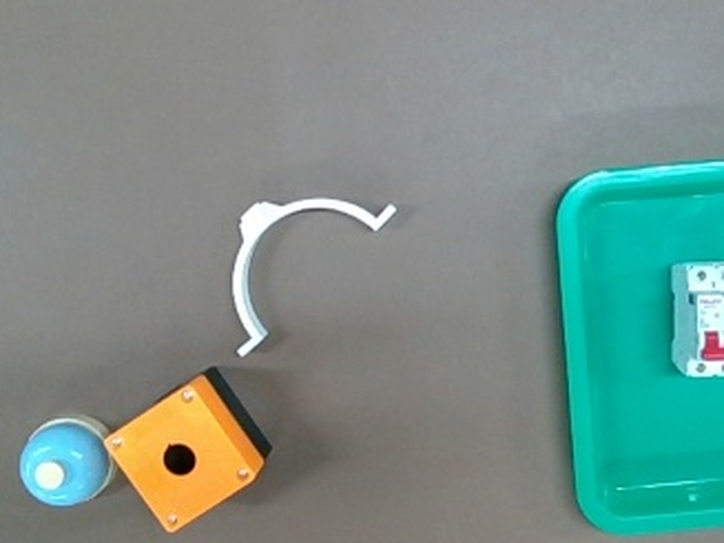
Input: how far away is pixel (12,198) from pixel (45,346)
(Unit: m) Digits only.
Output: 0.110
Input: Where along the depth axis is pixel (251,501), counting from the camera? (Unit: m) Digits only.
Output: 0.657
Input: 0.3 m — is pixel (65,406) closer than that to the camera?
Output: No
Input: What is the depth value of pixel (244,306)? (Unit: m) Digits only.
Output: 0.623
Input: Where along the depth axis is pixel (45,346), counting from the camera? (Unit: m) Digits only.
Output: 0.658
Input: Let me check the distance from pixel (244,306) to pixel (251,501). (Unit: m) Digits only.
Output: 0.152
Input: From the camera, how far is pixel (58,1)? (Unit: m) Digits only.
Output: 0.629
